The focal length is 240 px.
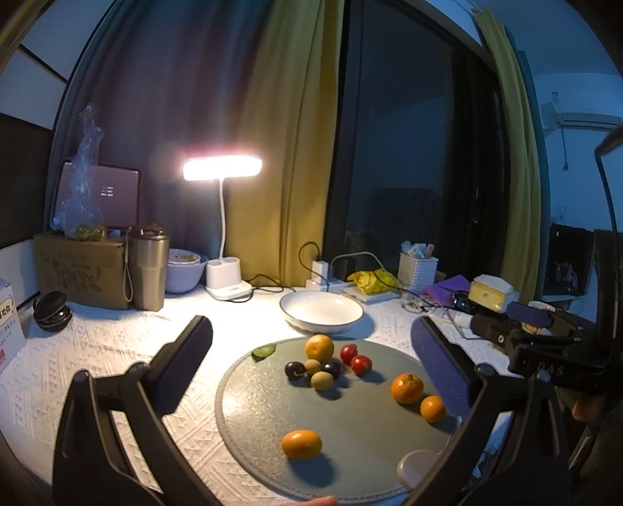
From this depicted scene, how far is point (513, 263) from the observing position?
786mm

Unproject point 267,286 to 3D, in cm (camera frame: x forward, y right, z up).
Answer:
(65.9, -11.8, -9.8)

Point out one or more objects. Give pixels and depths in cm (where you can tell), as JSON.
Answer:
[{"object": "lit desk lamp", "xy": [223, 171], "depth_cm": 41.9}, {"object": "cardboard box", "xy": [80, 273]}, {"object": "steel tumbler", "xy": [148, 267], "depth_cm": 36.1}, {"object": "empty white bowl", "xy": [321, 311], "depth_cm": 51.7}, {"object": "small bowl", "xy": [185, 269], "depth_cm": 46.6}, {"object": "round grey mat", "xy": [351, 424], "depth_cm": 21.3}]

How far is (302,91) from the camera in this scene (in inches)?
20.61

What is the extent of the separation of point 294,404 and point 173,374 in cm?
22.6

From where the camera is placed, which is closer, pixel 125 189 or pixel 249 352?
pixel 249 352

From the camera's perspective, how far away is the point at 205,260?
21.49 inches

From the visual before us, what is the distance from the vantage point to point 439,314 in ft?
1.663

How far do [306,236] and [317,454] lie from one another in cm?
53.7

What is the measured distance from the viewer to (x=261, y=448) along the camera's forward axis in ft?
0.557

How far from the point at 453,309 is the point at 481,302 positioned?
0.268 ft

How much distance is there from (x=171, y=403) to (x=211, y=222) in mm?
531

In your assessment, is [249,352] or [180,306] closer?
[249,352]

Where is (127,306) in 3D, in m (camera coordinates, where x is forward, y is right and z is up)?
(0.349, -0.349, -0.105)

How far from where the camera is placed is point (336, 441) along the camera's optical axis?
18.8 centimetres

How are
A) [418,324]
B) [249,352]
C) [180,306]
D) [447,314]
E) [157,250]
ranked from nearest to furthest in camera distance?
[418,324] → [249,352] → [157,250] → [180,306] → [447,314]

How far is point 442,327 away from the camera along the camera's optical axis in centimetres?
46.6

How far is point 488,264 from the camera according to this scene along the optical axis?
0.934 m
